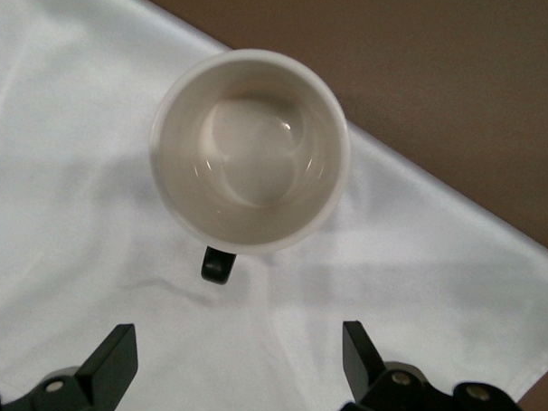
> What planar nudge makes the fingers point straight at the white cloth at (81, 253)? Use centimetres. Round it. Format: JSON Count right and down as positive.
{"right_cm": -12, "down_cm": -1}
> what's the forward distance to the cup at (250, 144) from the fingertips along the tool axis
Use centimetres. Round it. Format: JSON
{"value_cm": 9}
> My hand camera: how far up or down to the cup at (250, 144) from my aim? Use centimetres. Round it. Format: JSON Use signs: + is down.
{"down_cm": -9}
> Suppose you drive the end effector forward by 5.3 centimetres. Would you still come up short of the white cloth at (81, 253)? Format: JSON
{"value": true}
